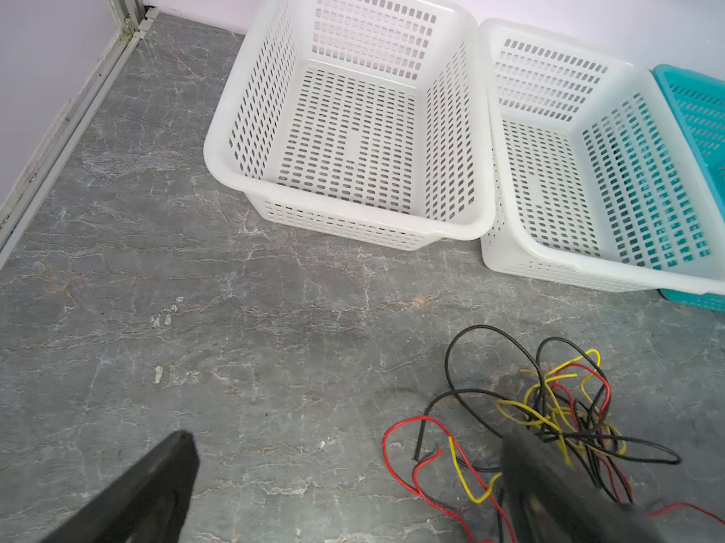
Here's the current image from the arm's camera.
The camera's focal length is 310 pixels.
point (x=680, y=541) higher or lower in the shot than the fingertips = Lower.
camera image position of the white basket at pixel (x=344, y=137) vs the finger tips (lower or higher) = Higher.
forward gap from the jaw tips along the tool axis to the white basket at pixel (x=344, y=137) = 40 centimetres.
